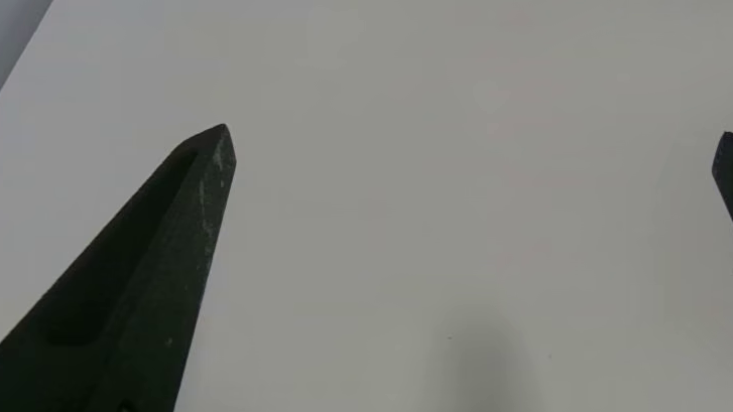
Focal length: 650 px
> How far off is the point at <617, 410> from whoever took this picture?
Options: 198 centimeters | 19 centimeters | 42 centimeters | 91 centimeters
19 centimeters
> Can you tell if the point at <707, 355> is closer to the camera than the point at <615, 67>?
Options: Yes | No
Yes
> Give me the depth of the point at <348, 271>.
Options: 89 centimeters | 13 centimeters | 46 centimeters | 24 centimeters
24 centimeters
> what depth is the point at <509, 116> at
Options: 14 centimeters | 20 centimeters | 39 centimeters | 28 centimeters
28 centimeters
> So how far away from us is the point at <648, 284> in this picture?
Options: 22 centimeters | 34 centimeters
22 centimeters
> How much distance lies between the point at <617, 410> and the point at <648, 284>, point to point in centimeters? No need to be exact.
5 centimeters.
